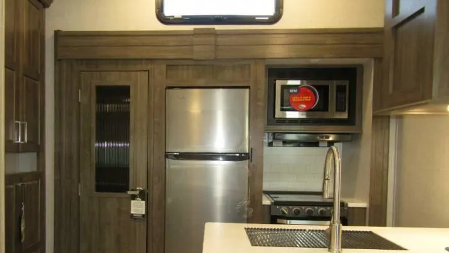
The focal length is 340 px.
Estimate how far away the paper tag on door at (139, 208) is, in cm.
271.1
